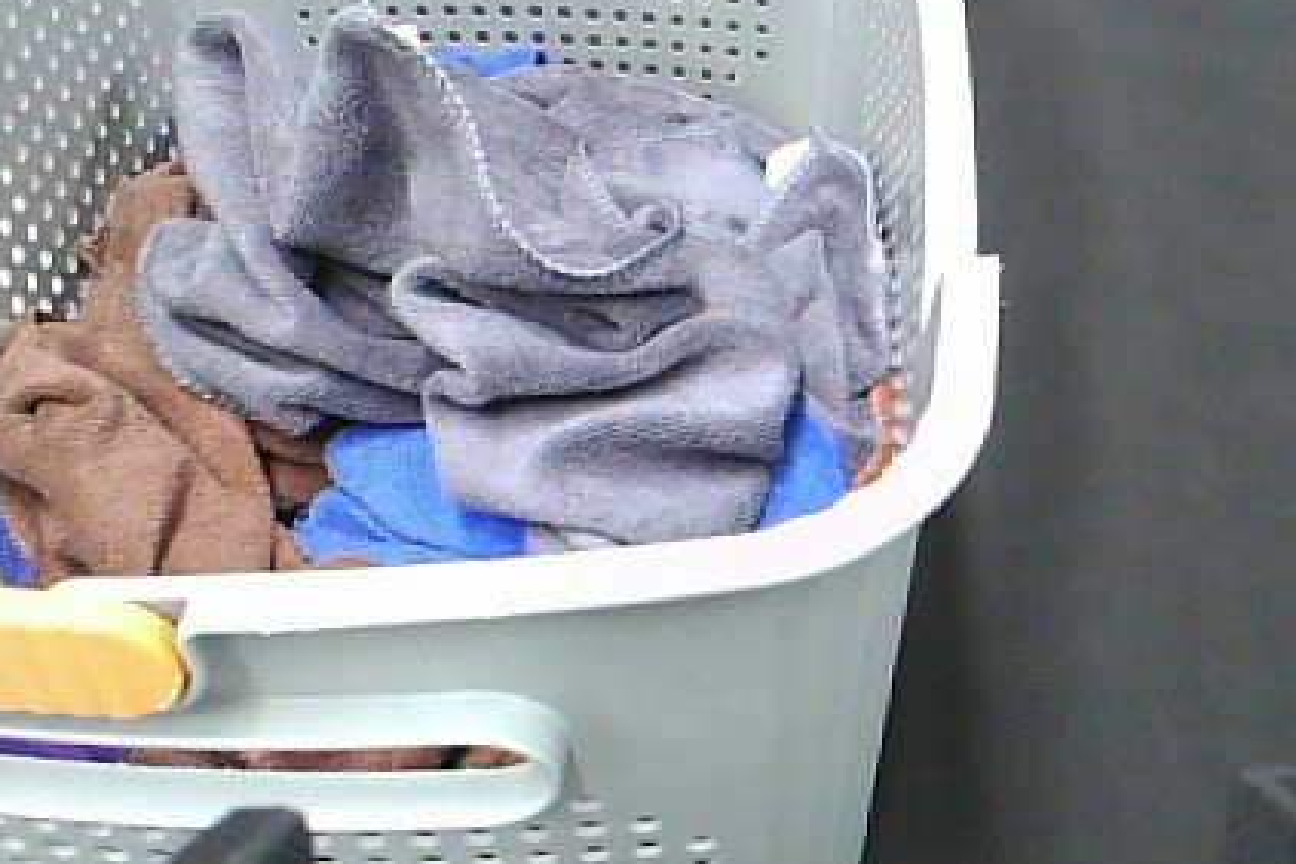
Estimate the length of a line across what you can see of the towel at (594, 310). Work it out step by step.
Real size ≈ 19.0 cm
Edges: (215, 217), (878, 381)
Size in the image = √((878 - 215)² + (381 - 217)²) = 683 px
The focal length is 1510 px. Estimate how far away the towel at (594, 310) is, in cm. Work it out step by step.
Distance from the camera = focal length · real size / size in the image = 1510 · 19.0 / 683 = 42.0 cm
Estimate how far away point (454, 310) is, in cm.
38.6
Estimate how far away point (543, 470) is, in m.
0.373
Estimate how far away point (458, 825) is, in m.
0.272
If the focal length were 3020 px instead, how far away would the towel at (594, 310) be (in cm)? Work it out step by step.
Distance from the camera = focal length · real size / size in the image = 3020 · 19.0 / 683 = 84.0 cm
